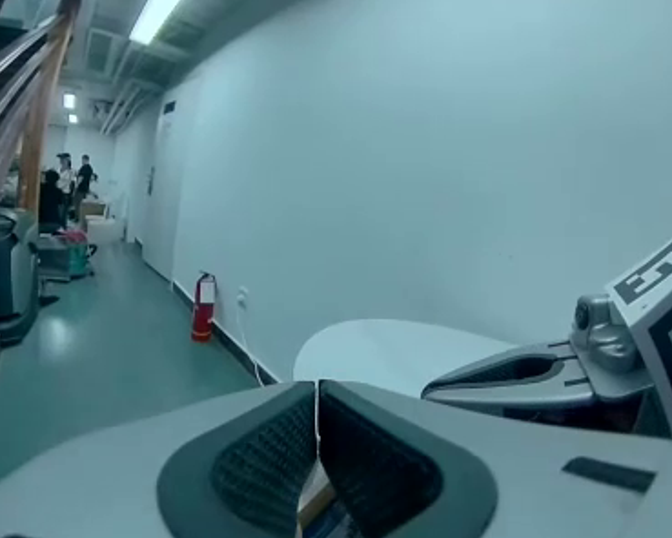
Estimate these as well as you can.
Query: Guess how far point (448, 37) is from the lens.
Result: 755 millimetres
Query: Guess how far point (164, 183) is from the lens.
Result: 2590 millimetres
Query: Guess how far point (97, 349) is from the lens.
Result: 1361 millimetres
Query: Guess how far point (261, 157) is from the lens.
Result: 1470 millimetres
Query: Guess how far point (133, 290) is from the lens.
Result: 2276 millimetres
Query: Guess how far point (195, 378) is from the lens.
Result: 1436 millimetres
